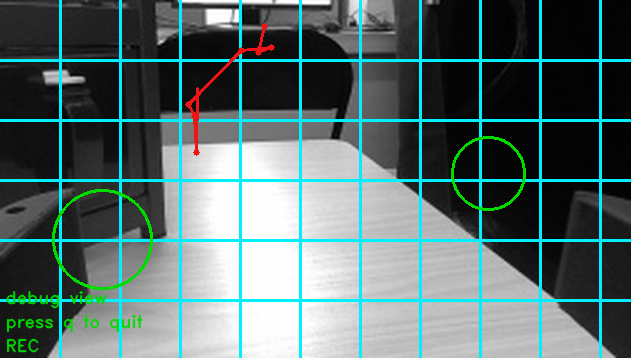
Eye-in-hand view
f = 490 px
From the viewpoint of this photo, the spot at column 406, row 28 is 142 centimeters away.
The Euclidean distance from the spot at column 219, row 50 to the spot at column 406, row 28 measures 68 centimeters.
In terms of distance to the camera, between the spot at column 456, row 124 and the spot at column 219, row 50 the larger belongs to the spot at column 456, row 124.
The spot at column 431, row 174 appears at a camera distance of 143 centimeters.
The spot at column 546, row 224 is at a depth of 134 centimeters.
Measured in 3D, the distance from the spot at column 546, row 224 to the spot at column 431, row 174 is 32 centimeters.
